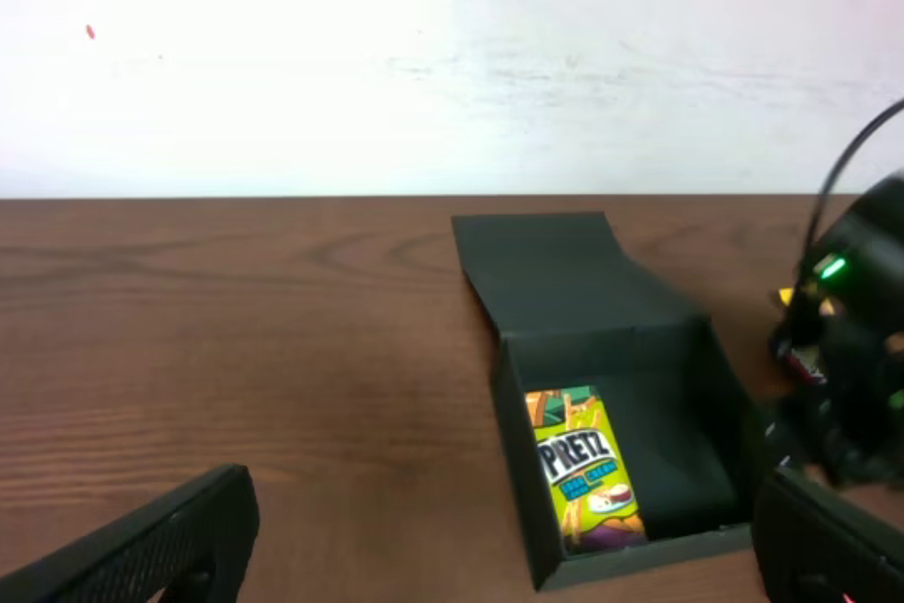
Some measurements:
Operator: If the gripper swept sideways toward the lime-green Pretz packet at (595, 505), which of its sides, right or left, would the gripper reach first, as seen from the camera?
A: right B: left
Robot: B
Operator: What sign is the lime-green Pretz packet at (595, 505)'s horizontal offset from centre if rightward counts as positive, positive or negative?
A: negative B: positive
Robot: B
